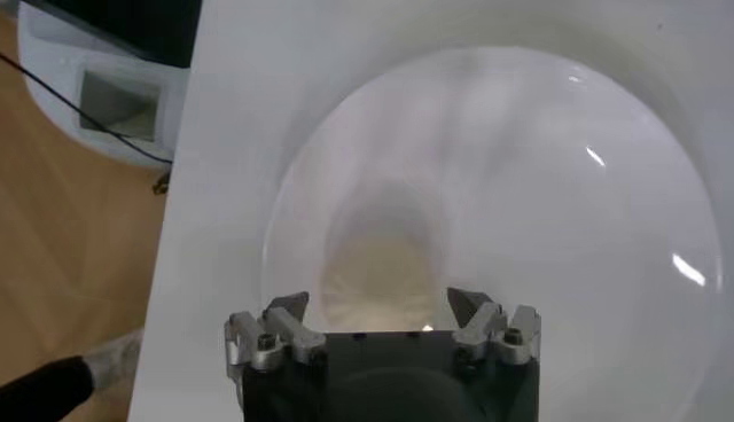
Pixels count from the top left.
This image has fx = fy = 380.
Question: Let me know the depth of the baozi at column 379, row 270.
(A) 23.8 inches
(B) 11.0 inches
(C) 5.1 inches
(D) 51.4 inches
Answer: (B)

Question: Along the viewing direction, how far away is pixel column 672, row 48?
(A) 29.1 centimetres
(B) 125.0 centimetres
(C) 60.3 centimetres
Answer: (A)

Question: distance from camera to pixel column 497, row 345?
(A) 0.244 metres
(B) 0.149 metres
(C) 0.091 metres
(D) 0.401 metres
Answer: (B)

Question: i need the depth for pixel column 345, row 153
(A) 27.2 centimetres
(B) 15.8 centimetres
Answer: (A)

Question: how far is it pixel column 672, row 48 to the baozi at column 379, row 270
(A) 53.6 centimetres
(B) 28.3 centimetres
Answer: (B)

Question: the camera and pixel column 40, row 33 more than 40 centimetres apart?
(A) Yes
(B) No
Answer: (A)

